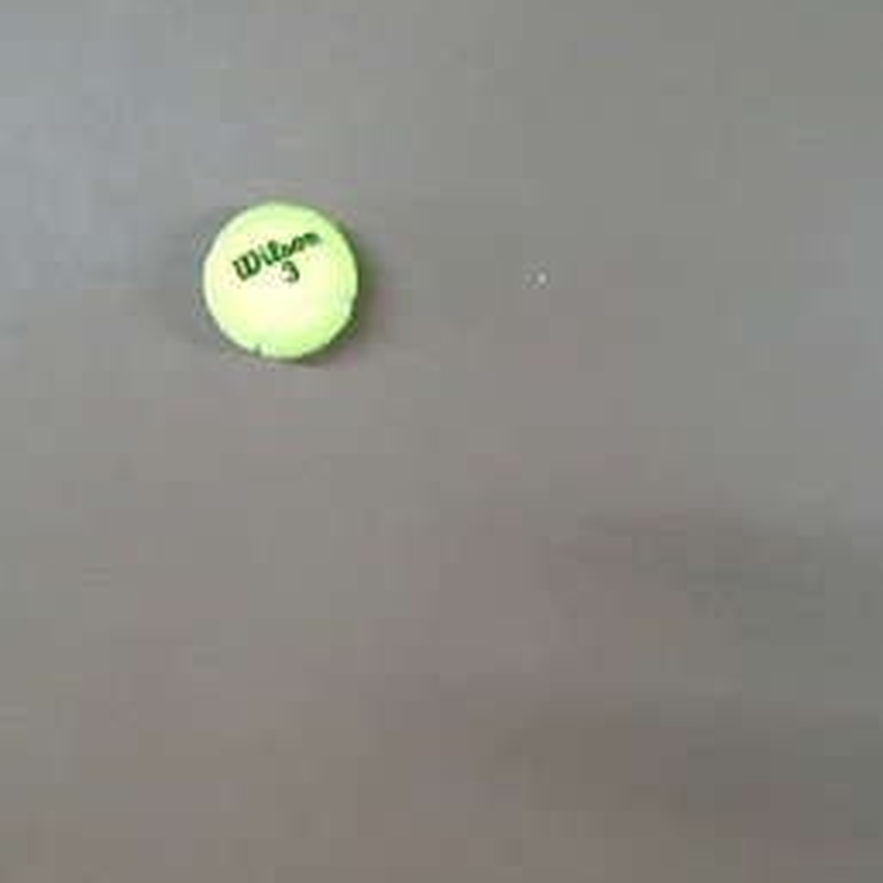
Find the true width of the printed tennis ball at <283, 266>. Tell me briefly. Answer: I'd say 6.7 cm.
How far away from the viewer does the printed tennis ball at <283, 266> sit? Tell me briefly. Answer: Estimated at 58.3 cm.
